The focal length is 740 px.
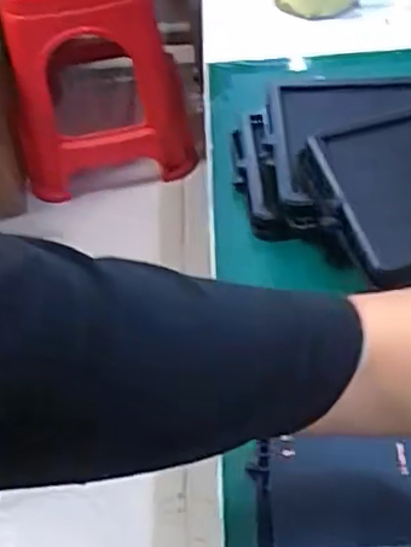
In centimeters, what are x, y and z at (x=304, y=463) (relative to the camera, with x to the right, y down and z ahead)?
(5.9, 11.2, 43.9)

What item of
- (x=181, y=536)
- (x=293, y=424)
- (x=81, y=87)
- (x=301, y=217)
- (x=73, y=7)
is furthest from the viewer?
(x=81, y=87)

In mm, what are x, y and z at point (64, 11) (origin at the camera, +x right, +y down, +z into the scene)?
(-260, -485, 1361)

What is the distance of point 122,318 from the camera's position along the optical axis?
0.265m

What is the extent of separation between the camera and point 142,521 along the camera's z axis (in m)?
1.195

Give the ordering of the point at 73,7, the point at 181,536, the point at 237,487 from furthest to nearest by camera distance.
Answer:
the point at 73,7, the point at 181,536, the point at 237,487

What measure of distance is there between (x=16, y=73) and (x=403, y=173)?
1173 mm

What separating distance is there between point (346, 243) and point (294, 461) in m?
0.146

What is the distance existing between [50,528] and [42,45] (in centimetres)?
87.3

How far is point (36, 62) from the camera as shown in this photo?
1.455 metres

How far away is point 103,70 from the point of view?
1.874 metres

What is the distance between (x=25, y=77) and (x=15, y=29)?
0.105 m

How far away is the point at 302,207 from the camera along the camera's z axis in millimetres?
502

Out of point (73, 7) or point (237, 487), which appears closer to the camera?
point (237, 487)

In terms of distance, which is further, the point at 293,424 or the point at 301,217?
the point at 301,217

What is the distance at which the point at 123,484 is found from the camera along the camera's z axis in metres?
1.229

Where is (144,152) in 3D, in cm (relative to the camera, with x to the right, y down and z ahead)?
(-13.3, -26.4, 160.9)

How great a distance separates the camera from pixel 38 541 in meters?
1.192

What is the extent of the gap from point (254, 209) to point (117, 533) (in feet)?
2.637

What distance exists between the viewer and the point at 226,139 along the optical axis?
24.48 inches

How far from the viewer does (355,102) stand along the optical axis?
0.540 m

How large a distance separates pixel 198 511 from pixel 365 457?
2.625ft
